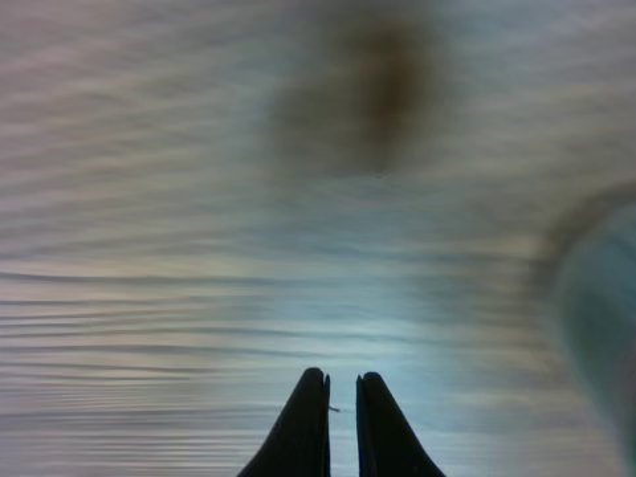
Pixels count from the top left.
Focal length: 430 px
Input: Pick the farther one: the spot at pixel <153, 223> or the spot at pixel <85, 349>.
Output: The spot at pixel <85, 349>.
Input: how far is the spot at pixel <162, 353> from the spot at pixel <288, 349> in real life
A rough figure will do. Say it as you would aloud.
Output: Two inches.
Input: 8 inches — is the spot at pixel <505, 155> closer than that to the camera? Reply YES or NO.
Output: YES.
